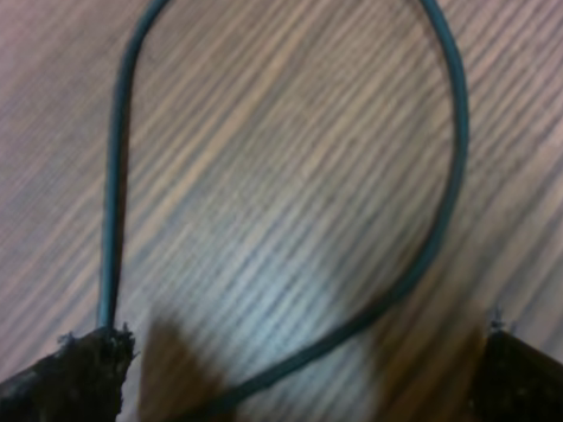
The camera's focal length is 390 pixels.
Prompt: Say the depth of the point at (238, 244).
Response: 11.3 centimeters

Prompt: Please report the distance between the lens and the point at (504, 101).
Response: 10.7 centimeters

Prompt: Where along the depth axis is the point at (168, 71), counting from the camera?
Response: 13.3 centimeters

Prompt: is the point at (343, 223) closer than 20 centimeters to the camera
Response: yes

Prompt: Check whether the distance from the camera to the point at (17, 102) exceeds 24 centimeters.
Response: no

